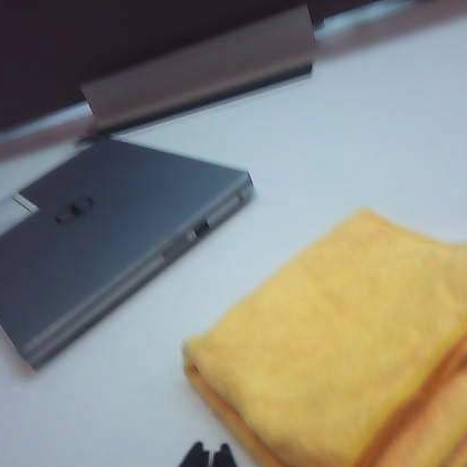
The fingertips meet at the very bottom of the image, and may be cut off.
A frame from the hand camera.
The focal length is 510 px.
In the photo, does the laptop appear to the left of the hand?
Yes.
Along the tool's pointing axis, how far past the tip is the laptop, in cm? No need to be exact. Don't use digits.
Thirty-three centimetres.
